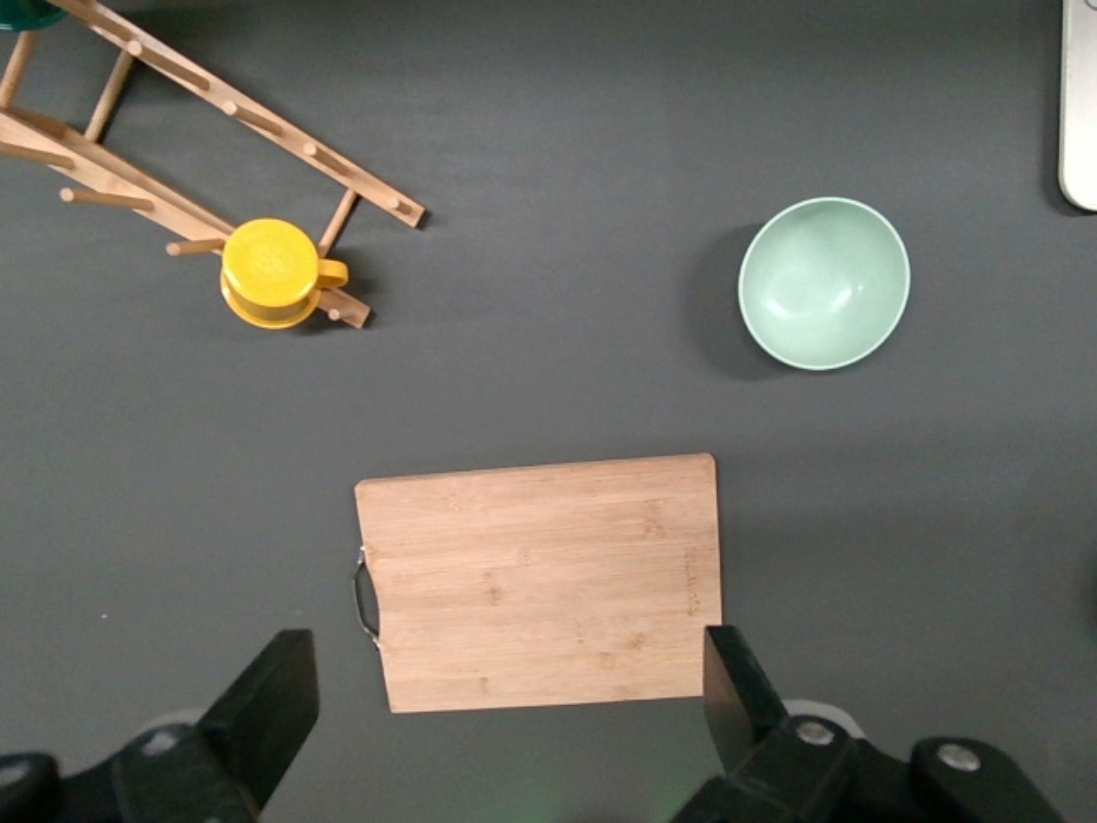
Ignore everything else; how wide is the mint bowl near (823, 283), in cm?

Approximately 13.5 centimeters.

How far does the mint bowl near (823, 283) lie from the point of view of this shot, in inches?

Maybe 22.3 inches.

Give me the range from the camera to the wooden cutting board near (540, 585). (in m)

I'd estimate 0.626 meters.

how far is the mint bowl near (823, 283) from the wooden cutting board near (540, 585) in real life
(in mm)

It's about 370 millimeters.

